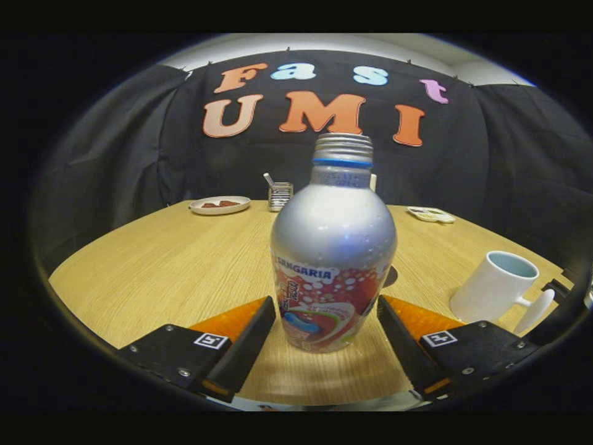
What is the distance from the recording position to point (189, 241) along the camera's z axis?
390mm

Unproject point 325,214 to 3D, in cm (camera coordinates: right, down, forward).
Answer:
(1.4, -0.5, 9.5)

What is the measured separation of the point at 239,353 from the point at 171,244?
38.2 centimetres

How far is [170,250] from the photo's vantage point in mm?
347

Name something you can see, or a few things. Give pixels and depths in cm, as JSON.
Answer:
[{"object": "table", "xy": [166, 266], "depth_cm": 29.1}, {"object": "bottle", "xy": [332, 247], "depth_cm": 9.1}]

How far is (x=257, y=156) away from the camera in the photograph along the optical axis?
876 mm

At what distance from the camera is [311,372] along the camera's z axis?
0.127 m

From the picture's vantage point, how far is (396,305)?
0.116 metres

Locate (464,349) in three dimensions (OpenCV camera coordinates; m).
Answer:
(0.068, 0.061, 0.044)

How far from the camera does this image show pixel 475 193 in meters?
0.712

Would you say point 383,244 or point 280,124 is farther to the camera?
point 280,124

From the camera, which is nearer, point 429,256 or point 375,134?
point 429,256

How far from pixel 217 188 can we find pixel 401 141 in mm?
908

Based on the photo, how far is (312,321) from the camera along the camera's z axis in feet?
0.379

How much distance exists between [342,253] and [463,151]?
1.037 metres

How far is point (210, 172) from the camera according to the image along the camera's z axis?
943mm

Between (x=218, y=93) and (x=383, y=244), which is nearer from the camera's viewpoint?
(x=383, y=244)

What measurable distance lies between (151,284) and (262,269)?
7.31 inches
